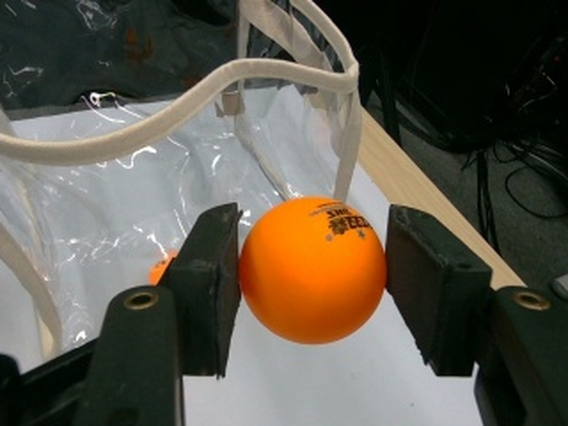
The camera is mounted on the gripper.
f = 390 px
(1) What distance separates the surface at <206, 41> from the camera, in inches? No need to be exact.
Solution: Depth: 15 inches.
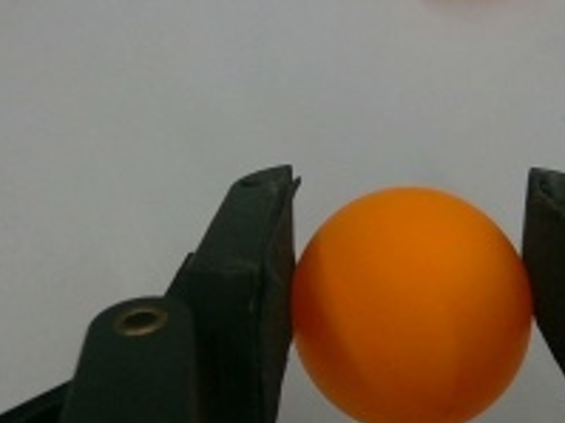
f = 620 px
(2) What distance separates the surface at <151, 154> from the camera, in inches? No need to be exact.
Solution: Depth: 7 inches.
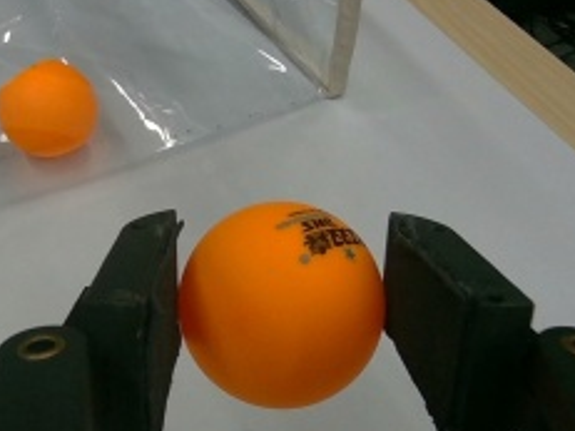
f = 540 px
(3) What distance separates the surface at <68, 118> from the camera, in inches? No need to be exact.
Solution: Depth: 8 inches.
